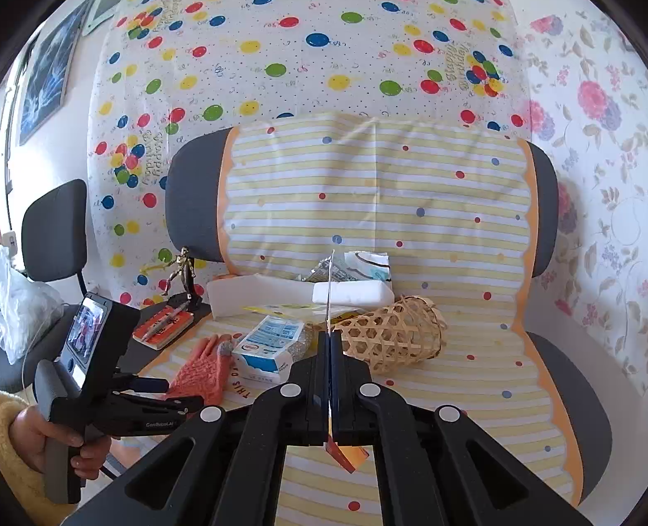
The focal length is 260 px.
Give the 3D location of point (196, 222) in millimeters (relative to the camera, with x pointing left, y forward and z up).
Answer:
(257, 466, 84)

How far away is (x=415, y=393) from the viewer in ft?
0.84

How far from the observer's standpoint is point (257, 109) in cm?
50.5

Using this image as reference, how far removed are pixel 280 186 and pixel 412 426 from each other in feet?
1.31

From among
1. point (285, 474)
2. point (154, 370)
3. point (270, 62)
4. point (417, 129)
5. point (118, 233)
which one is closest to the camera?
point (285, 474)

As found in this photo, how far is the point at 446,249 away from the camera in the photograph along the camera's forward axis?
377 mm

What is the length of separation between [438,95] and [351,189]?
411 mm

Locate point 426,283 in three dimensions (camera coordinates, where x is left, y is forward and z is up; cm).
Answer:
(-17.0, 39.6, -3.2)

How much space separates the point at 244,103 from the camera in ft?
1.63

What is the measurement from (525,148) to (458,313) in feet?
1.10

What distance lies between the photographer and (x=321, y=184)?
14.96 inches

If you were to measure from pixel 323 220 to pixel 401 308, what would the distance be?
18.1cm

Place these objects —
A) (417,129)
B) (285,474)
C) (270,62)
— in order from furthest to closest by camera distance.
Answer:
(270,62), (417,129), (285,474)

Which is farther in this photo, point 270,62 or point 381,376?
point 270,62

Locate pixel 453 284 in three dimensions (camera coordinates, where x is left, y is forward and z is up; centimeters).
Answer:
(-21.8, 38.9, -3.5)

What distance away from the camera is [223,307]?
16.32 inches

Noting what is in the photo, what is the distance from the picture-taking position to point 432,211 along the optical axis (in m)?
0.37

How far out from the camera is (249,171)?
0.42 m

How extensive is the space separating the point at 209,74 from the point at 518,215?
0.73m

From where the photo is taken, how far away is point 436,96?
19.32 inches

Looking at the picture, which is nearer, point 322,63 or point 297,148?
point 297,148

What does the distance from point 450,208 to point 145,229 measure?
2.466 ft

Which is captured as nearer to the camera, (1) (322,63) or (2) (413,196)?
(2) (413,196)
